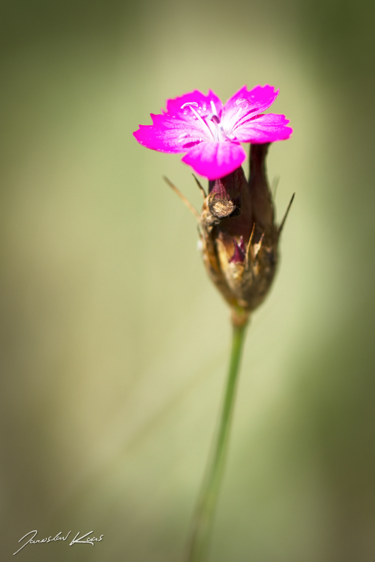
**Question:** Grasp planning: width of the wilted flower part at 240,235? [cm] Roughly is fine.
**Answer:** Approximately 1cm.

**Question:** How long is the pink flower at 215,129? [cm] Roughly is fine.
**Answer:** Approximately 2cm.

